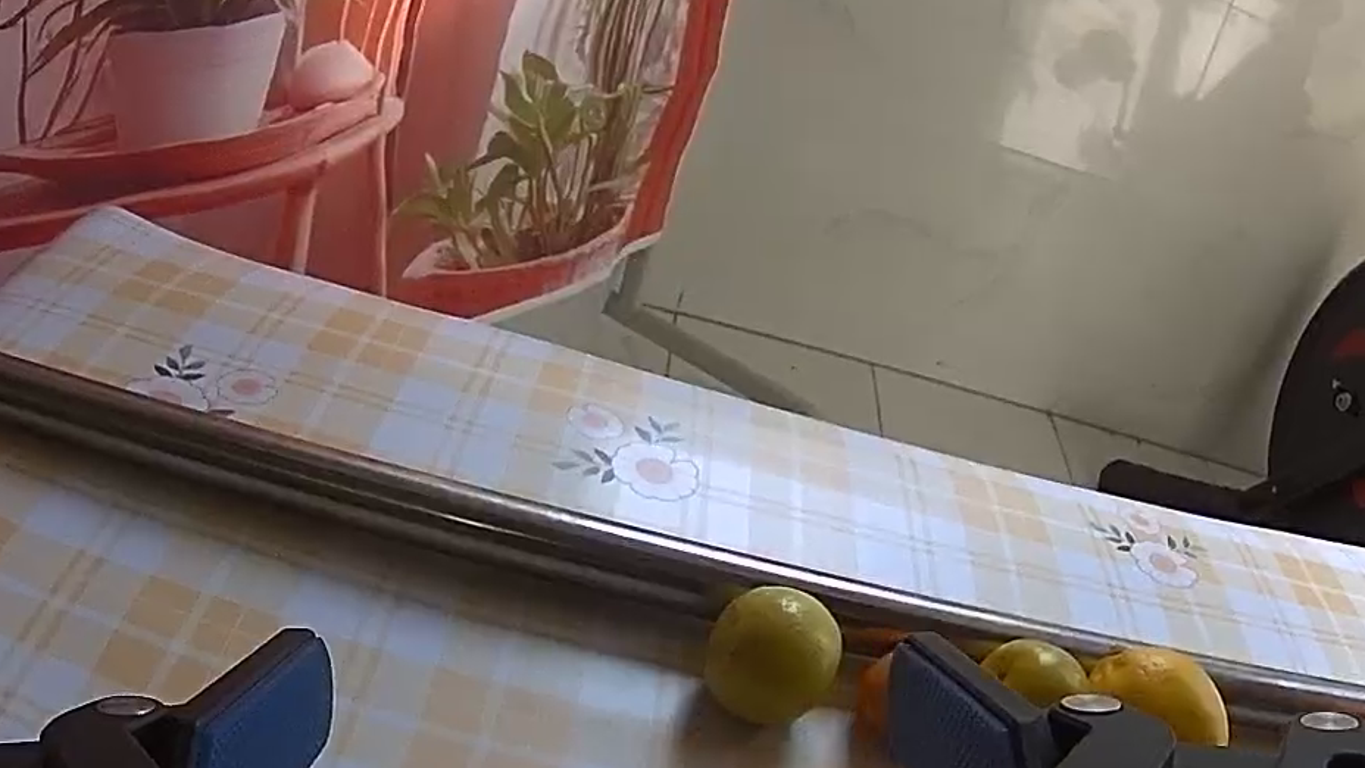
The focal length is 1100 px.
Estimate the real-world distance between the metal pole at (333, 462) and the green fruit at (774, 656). 17.1cm
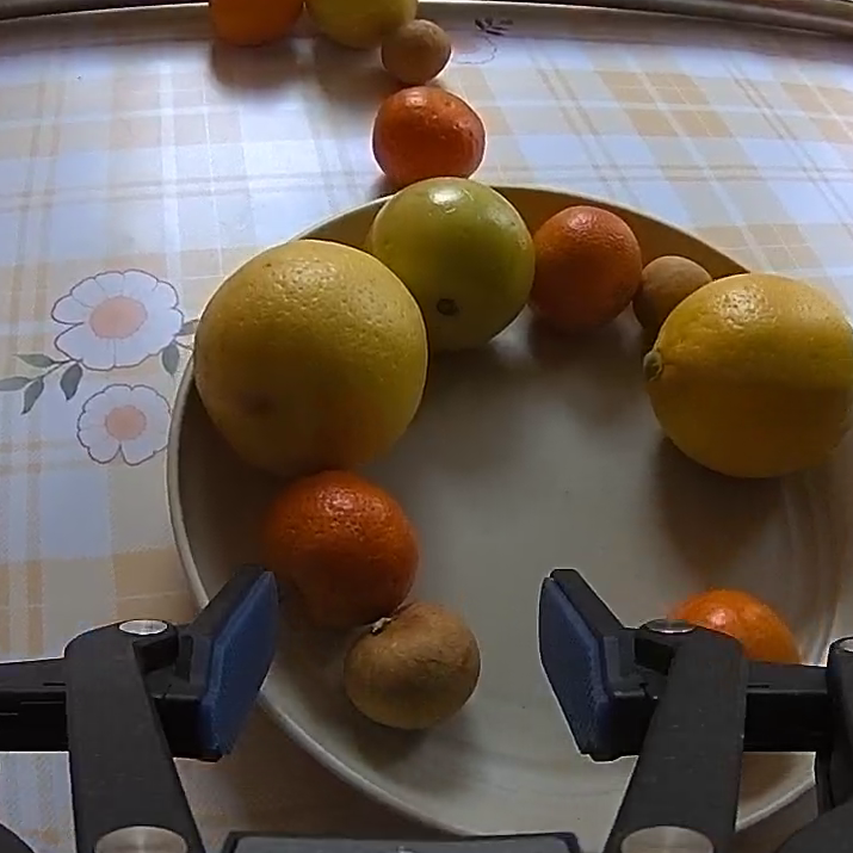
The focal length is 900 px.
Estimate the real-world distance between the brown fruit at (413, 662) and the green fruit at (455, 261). 10.4cm
